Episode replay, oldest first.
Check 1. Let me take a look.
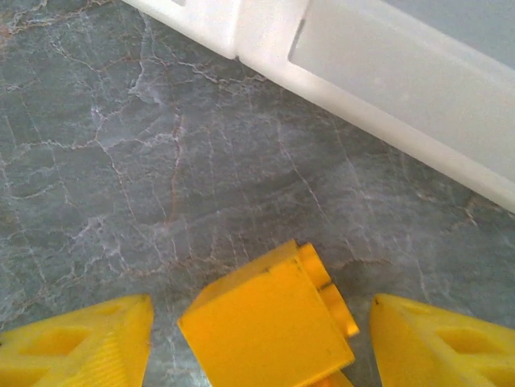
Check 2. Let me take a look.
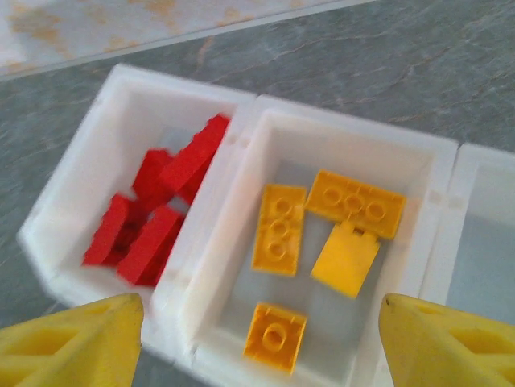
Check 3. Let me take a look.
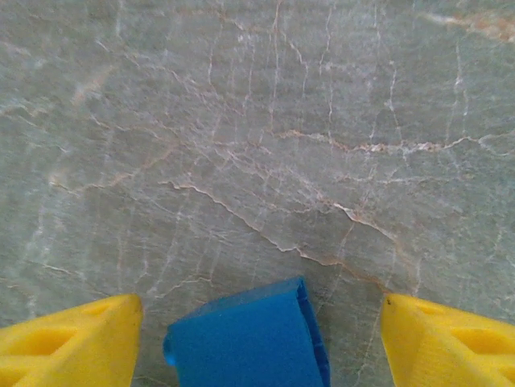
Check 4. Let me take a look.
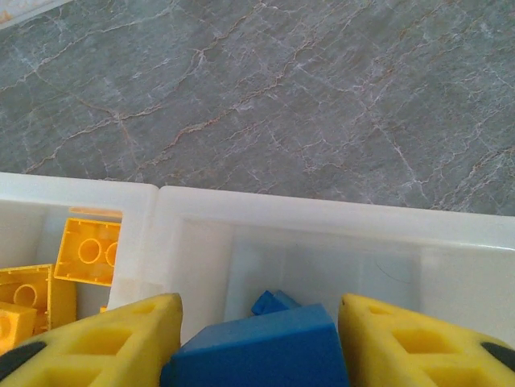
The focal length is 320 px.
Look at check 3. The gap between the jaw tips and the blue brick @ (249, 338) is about 1 centimetre.
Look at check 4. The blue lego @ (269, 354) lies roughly 2 centimetres from the fingertips.
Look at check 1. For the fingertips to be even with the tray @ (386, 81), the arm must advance 1 centimetre.
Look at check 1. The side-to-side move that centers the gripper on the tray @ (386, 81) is 3 centimetres to the right.
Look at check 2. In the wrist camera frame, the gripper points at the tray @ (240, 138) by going up.
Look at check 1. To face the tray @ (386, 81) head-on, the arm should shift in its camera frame up.
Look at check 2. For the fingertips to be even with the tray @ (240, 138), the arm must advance 12 centimetres.
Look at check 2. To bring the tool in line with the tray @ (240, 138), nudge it left.
